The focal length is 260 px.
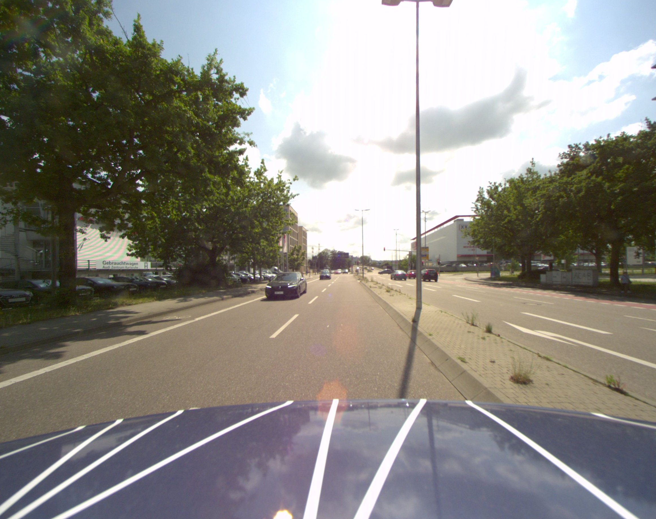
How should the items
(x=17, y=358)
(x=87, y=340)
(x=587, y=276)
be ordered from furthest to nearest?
(x=587, y=276) > (x=87, y=340) > (x=17, y=358)

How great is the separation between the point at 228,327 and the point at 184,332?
1.17m

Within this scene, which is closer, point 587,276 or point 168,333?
point 168,333

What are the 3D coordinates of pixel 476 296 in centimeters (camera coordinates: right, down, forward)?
(894, 224, 1514)

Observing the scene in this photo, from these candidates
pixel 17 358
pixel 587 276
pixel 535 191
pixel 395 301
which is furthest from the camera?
pixel 535 191

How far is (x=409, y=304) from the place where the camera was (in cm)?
1007

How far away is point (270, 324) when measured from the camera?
8091mm

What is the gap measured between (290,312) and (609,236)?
26606 mm

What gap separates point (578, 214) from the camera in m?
20.4

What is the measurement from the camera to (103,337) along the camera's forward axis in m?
7.14

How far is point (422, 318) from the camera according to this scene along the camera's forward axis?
712cm

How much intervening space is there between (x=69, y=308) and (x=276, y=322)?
26.7 feet

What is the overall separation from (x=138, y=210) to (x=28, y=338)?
20.8 feet

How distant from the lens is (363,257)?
37930 mm

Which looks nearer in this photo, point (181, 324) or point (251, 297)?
point (181, 324)

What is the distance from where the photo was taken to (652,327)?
7.22 metres

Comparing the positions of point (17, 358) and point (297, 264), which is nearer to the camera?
point (17, 358)

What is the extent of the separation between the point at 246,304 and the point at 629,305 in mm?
19085

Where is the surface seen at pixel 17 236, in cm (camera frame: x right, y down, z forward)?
(-2915, -209, 2543)

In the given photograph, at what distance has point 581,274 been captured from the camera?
2297cm

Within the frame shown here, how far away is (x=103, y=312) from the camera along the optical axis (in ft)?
33.5

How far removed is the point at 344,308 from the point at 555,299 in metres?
12.6

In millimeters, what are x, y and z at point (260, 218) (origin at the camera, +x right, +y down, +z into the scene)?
(-5138, -3076, 20123)
